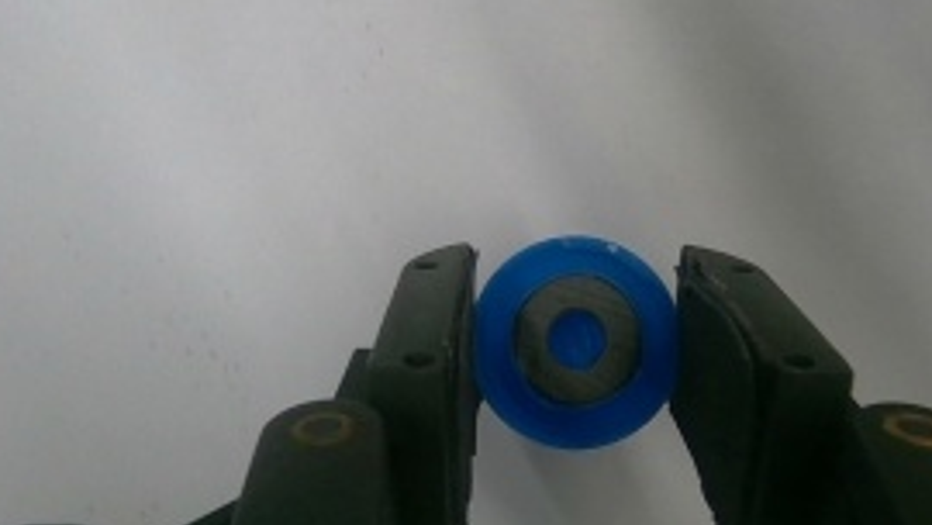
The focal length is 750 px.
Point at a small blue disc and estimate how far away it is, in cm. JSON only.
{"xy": [574, 309], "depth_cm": 8.9}
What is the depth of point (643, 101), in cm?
13.8
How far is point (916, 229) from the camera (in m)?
0.14
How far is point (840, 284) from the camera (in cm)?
13.7
